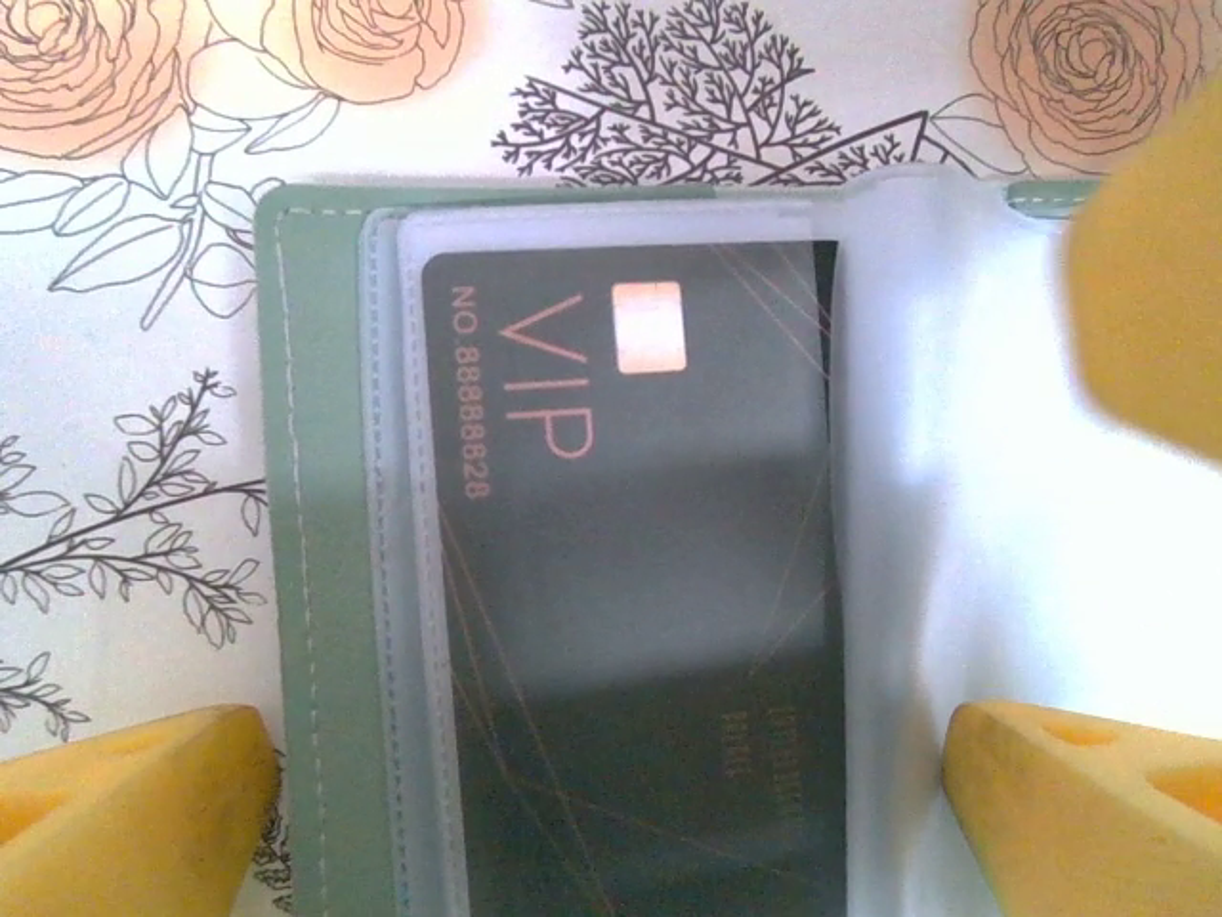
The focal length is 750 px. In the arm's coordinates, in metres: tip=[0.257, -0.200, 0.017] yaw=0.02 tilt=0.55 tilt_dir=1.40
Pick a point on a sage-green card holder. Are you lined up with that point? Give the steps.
Sage-green card holder: at (375, 782)
Where the gripper would land: (631, 732)
Error right in the image: about -0.031 m
Error up in the image: about -0.004 m
Image right, in the arm's axes = (cos(yaw), sin(yaw)) = (cos(0.02), sin(0.02)) = (1.000, 0.020)
Image up, in the arm's axes = (-sin(yaw), cos(yaw)) = (-0.020, 1.000)
Move = error right * image right + error up * image up = -0.031 * (1.000, 0.020) + (-0.004) * (-0.020, 1.000) = (-0.031, -0.005) m
Goal = tip + move = (0.257, -0.200) + (-0.031, -0.005) = (0.226, -0.205) m
Distance to move = sqrt((-0.031)^2 + (-0.005)^2) = 0.031 m
Lined up (within 0.02 m)? 0.031 >= 0.02, so no
